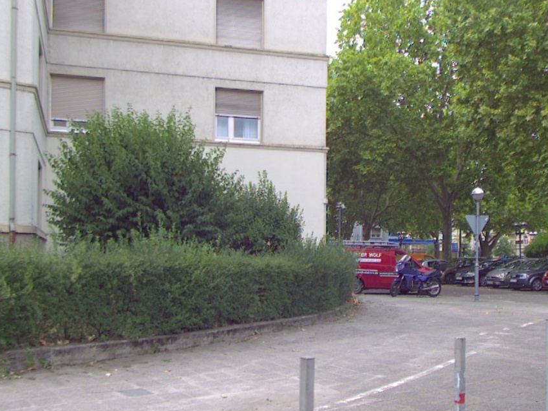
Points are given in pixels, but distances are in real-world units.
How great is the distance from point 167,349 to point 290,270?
139 inches

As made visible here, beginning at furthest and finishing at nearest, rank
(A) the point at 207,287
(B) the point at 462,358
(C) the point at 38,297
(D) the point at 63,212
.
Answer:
(D) the point at 63,212
(A) the point at 207,287
(B) the point at 462,358
(C) the point at 38,297

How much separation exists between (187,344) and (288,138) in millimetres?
13182

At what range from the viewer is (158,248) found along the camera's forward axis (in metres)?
8.85

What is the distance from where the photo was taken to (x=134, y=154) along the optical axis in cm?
1071

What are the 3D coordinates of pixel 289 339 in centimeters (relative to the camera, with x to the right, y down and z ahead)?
(24, 198, 976)

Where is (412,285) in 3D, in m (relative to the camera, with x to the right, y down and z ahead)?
(5.00, 2.78, 23.23)

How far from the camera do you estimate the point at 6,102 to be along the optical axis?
1374 cm

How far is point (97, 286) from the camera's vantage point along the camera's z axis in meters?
8.04

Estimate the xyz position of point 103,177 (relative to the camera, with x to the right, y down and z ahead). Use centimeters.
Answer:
(-302, -47, 1124)

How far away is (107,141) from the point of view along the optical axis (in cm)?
1140

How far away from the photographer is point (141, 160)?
10.9m

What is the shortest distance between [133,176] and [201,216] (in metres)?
1.34

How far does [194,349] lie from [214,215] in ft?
11.8

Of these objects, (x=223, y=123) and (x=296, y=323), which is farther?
(x=223, y=123)

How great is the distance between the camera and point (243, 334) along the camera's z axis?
10079 mm

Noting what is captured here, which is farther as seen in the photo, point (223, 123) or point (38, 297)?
point (223, 123)

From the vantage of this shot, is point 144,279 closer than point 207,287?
Yes

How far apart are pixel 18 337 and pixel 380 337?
5485mm

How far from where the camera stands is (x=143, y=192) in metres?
10.7

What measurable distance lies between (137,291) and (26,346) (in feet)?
5.78

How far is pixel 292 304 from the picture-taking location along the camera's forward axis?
1167 centimetres

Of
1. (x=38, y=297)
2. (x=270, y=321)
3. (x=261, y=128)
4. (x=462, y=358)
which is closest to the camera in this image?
(x=38, y=297)
